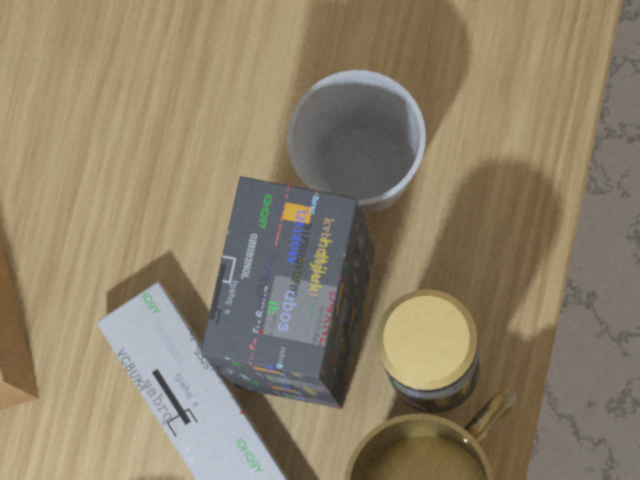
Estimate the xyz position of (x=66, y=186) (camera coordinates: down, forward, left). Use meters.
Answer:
(-0.032, 1.282, 0.153)

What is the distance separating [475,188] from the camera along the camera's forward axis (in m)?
1.261

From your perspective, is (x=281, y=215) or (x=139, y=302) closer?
(x=281, y=215)

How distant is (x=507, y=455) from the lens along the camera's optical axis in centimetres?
123.1

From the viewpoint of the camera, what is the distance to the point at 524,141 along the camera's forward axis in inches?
49.75

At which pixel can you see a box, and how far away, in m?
(290, 292), 1.096 m

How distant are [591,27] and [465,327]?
252 mm

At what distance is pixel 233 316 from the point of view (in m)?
1.096

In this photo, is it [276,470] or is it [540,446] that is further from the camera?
[540,446]

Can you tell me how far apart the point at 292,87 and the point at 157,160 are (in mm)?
92

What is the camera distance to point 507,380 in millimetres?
1239

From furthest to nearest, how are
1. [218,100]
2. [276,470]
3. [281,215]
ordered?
[218,100], [276,470], [281,215]

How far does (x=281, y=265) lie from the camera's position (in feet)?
3.605

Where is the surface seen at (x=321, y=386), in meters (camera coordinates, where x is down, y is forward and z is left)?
(0.078, 1.129, -0.001)

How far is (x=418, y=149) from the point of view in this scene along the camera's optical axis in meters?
1.186

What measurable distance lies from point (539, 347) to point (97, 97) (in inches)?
12.07

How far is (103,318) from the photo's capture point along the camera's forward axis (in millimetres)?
1227

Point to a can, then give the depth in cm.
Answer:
(429,350), 111.1 cm

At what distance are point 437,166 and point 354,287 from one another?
124 mm
